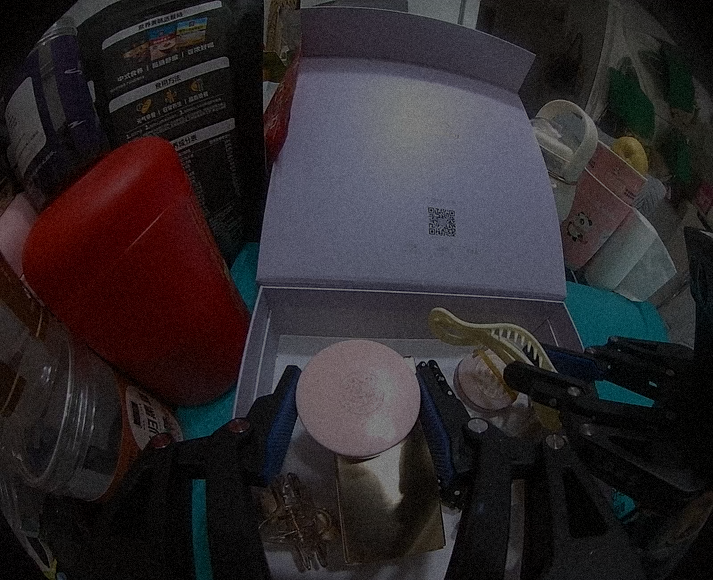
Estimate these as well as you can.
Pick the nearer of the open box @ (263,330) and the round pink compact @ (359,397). The round pink compact.
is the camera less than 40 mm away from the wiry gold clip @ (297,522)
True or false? False.
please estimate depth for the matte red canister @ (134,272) 82 mm.
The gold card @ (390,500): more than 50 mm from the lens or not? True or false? True.
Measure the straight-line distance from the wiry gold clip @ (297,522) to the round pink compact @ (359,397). 75 mm.
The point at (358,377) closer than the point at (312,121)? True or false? True.
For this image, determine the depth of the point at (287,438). 91 mm.
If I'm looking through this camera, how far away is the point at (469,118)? 176 mm.
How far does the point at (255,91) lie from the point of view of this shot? 145 mm.
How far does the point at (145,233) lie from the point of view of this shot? 80 mm.
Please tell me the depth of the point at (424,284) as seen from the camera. 160 mm.
